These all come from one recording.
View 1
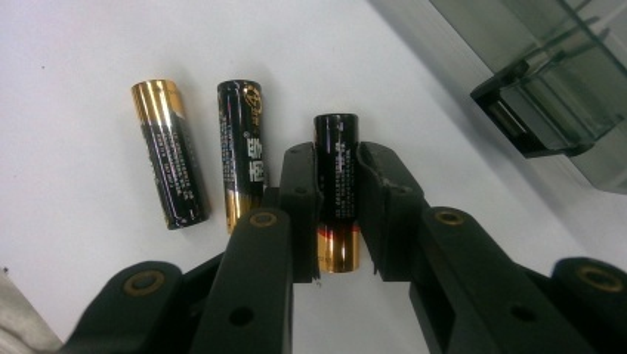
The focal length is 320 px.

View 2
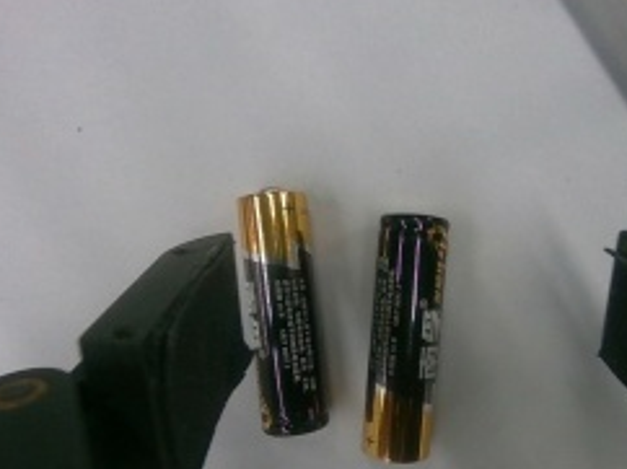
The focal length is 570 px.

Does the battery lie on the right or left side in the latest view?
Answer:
right
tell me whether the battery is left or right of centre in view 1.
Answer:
left
